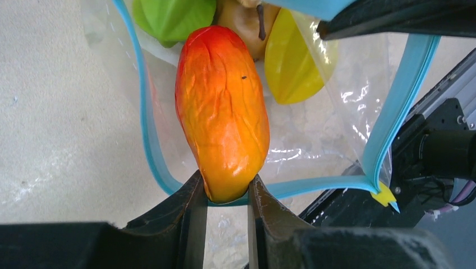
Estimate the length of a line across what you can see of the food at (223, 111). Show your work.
True size ≈ 4.9 cm
Edges: (182, 127), (263, 97)
Apparent size = √((263 − 182)² + (127 − 97)²) = 86 px
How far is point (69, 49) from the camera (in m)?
0.188
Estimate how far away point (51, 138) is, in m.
0.185
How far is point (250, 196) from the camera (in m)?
0.106
